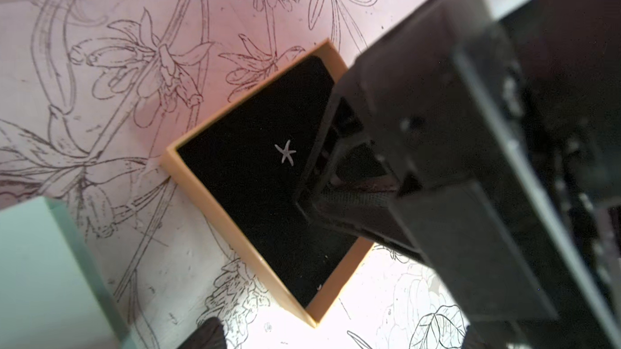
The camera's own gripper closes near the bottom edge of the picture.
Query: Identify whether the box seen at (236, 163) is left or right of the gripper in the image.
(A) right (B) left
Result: B
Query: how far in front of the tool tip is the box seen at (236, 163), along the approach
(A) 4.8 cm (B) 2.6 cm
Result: A
